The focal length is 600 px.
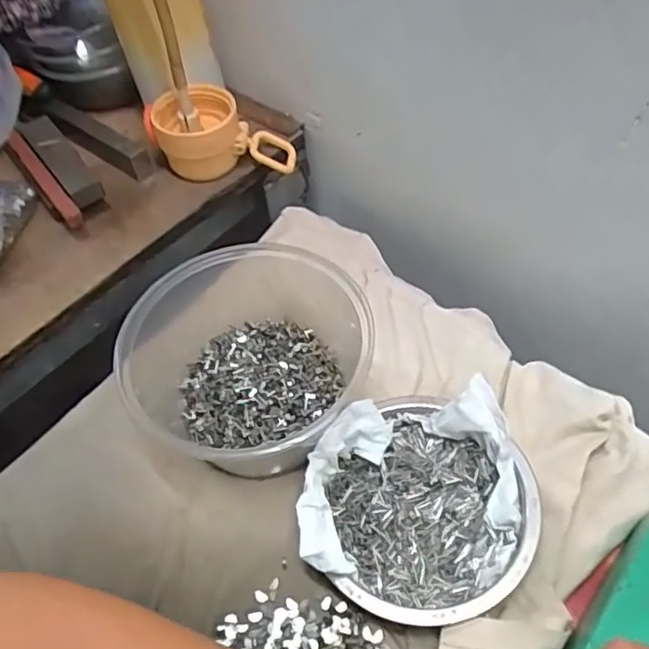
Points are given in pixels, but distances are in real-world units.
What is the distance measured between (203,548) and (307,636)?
7.5 centimetres

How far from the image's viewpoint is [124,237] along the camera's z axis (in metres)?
0.449

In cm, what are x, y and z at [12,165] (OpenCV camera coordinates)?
(-24.8, -12.7, 47.6)

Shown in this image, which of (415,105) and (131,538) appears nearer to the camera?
(131,538)

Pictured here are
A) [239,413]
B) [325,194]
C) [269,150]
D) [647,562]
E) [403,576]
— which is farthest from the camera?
[325,194]

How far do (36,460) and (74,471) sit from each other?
37 mm

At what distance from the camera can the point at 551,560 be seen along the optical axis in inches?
12.31

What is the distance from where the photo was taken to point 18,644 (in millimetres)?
212

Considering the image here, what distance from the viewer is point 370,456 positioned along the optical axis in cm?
35.0

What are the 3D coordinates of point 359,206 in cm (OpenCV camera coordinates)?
(3.4, -11.4, 58.1)

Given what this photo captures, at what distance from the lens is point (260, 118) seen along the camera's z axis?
20.56 inches

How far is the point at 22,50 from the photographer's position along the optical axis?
479mm

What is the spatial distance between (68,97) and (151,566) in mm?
387

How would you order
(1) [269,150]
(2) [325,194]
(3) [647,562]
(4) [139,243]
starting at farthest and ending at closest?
1. (2) [325,194]
2. (1) [269,150]
3. (4) [139,243]
4. (3) [647,562]

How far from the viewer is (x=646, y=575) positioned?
270 mm

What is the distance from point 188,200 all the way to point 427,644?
34.0 centimetres

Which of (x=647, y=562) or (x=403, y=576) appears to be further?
(x=403, y=576)

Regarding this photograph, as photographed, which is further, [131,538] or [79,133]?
[79,133]

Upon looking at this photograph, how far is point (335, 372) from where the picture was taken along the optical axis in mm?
380

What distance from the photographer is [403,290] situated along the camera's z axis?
18.06 inches

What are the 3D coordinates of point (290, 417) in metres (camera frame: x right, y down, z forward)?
(-0.021, 0.056, 0.363)

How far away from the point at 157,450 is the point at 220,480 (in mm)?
43

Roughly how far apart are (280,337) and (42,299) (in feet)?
0.566
